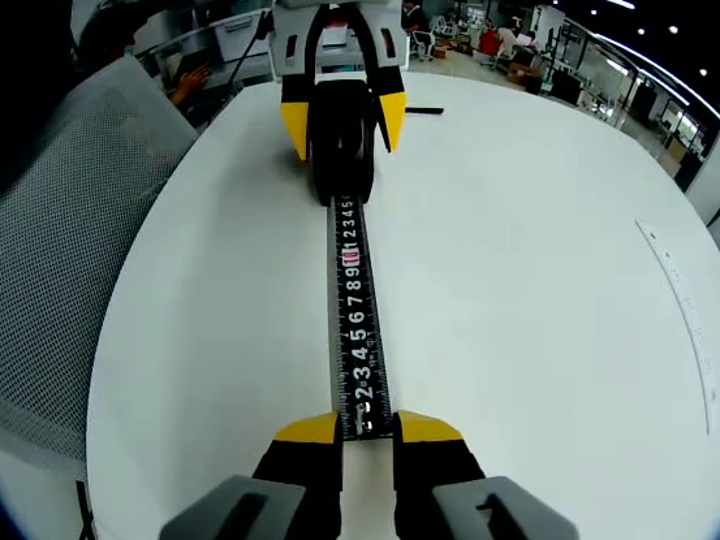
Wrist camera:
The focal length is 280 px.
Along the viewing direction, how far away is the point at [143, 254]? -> ~7.3 inches
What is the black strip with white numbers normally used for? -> Measuring lengths
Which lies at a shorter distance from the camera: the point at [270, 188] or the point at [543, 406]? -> the point at [543, 406]
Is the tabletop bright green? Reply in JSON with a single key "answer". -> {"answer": "no"}
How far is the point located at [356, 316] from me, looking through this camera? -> ~5.6 inches
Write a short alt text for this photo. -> Two yellow-tipped grippers hold a black tape measure stretched out over a white table.
